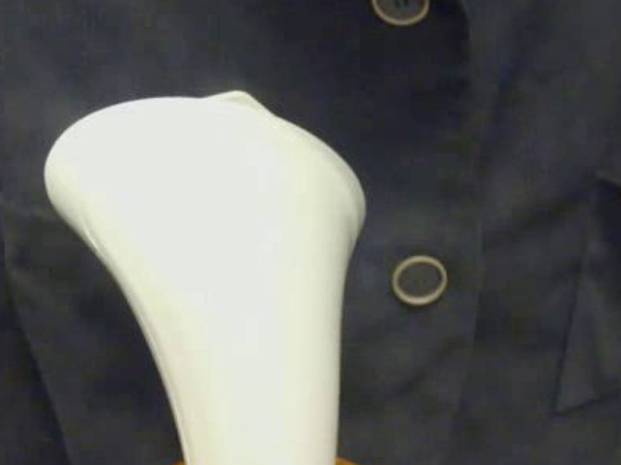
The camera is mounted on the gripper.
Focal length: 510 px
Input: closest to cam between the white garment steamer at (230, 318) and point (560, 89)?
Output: the white garment steamer at (230, 318)
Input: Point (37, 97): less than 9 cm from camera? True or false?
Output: false
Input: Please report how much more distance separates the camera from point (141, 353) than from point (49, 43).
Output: roughly 2.9 cm
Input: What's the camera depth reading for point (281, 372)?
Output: roughly 11.5 cm
